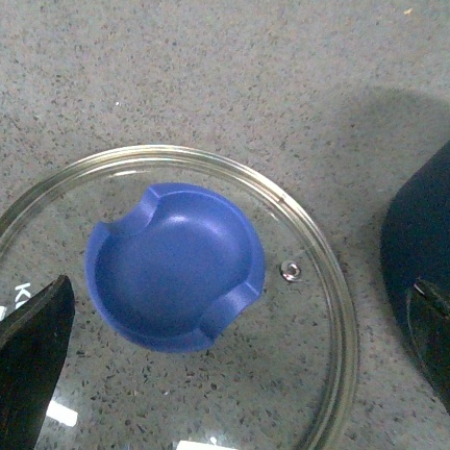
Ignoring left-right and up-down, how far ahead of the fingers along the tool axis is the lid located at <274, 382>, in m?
0.036
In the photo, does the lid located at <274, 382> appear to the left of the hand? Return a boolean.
false
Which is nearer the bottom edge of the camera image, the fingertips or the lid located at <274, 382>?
the lid located at <274, 382>
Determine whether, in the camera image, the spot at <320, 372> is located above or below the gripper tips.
below
